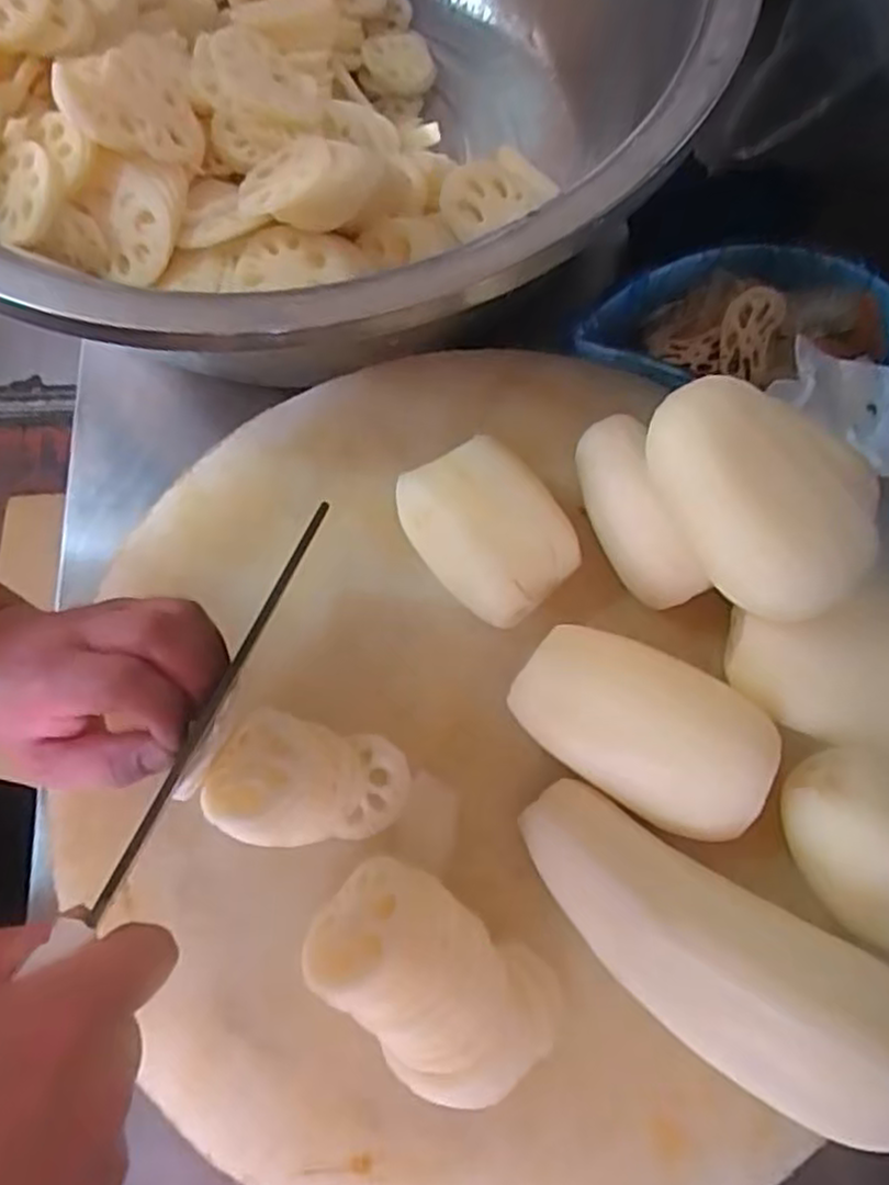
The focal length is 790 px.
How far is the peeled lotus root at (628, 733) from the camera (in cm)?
38.2
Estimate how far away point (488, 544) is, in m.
0.394
